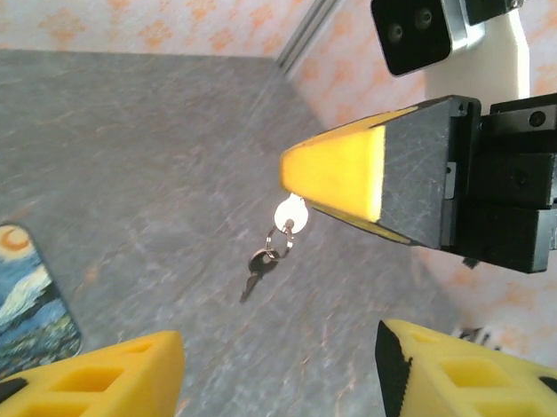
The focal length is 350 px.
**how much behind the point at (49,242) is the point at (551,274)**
0.227 metres

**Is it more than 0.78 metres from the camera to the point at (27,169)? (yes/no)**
no

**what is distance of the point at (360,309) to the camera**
0.555 metres

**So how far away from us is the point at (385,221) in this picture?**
0.128 metres

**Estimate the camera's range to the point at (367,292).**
0.583 metres

